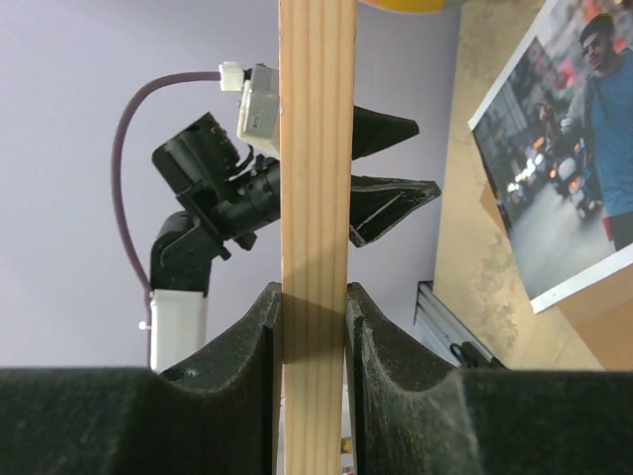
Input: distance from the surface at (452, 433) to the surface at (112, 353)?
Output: It's about 87.2 cm.
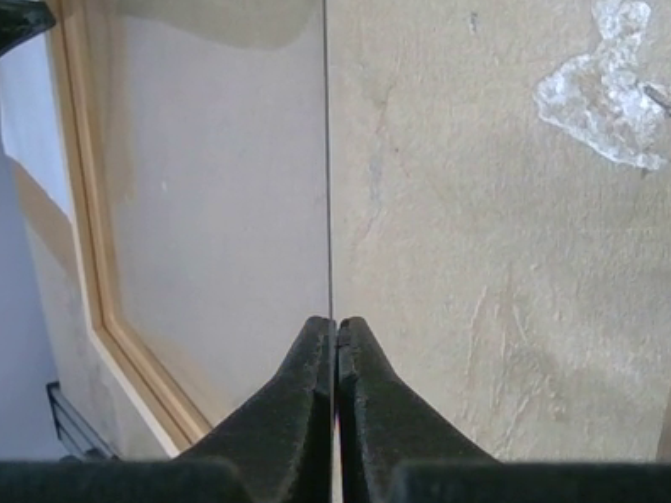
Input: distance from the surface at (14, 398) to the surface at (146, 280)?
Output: It's about 50.0 cm.
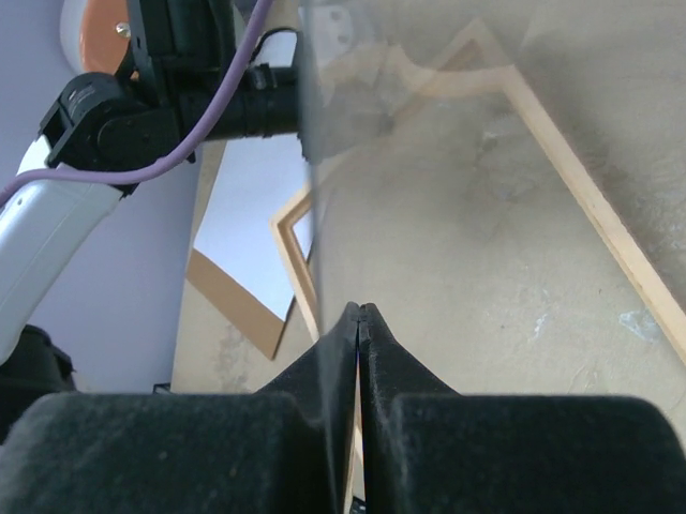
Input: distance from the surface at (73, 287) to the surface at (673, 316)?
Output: It's about 83.0 cm.
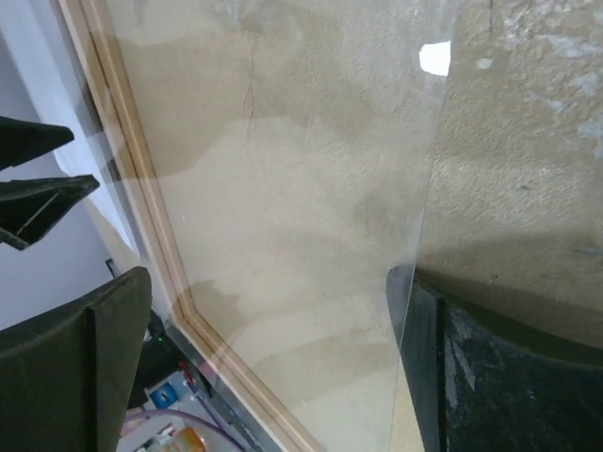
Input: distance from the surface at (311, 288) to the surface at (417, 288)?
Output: It's about 8.9 cm.
